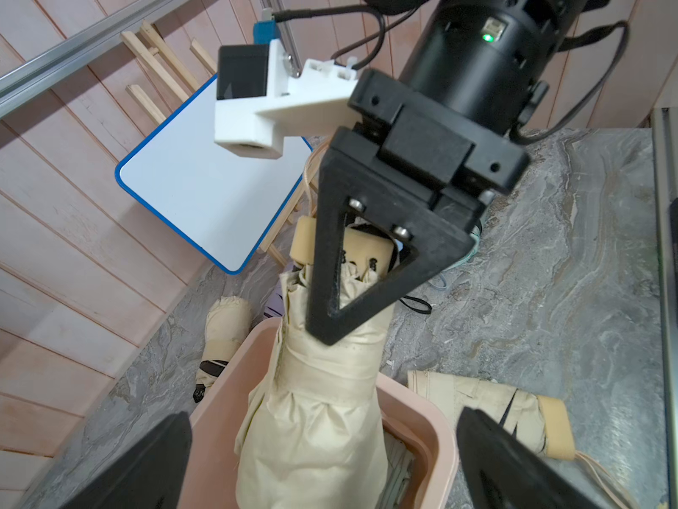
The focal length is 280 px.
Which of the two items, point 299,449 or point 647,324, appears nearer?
point 299,449

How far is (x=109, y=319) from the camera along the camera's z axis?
49.1cm

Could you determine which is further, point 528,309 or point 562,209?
point 562,209

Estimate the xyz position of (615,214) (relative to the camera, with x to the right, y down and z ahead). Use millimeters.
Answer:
(394, -53, 431)

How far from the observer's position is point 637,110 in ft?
1.756

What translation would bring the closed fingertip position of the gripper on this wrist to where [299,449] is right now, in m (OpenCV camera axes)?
(-0.013, 0.030, 0.032)

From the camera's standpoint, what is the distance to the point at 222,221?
0.429m

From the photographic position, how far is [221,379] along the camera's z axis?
27.8 centimetres

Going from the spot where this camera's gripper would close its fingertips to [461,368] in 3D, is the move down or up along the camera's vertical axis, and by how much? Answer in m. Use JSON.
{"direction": "down", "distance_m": 0.081}

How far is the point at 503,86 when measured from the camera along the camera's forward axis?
11.1 centimetres

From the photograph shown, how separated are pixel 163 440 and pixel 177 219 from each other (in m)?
0.370

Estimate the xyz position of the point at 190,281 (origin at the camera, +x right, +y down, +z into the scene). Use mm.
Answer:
(-330, 55, 611)

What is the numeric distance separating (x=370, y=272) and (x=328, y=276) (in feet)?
0.063

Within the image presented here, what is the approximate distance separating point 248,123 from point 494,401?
0.330 meters

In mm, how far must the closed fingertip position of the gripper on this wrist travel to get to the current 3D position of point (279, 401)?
47

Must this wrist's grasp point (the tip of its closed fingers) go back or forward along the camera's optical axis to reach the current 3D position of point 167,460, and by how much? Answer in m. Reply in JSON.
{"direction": "back", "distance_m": 0.018}

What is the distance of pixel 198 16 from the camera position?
53.1 centimetres

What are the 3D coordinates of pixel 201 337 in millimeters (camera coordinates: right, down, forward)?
(-247, 140, 494)

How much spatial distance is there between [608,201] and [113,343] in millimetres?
850

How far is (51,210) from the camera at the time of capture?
0.406 m

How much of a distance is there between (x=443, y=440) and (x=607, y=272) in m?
0.342

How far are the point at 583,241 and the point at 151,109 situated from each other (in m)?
0.621

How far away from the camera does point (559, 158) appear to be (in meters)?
0.520

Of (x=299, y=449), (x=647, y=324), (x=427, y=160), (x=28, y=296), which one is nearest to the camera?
(x=427, y=160)

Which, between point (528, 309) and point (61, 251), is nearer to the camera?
point (528, 309)

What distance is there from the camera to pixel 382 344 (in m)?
0.139

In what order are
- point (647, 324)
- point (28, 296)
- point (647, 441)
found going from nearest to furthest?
point (647, 441)
point (647, 324)
point (28, 296)
